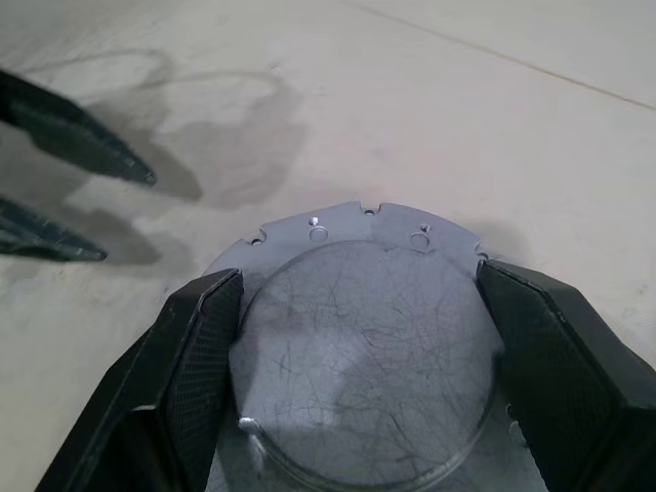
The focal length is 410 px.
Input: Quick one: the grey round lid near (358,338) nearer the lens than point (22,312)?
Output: yes
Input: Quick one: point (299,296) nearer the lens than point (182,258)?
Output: yes
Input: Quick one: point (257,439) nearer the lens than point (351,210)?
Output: yes
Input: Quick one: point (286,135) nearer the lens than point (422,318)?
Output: no
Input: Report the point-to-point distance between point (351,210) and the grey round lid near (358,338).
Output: roughly 4.3 centimetres
